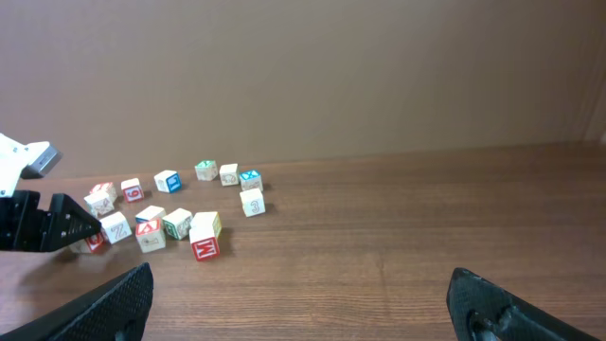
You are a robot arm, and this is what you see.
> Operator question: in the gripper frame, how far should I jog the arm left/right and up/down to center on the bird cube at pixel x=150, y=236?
left: 19.9 cm; down: 17.6 cm
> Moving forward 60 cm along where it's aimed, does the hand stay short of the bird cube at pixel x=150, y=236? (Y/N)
N
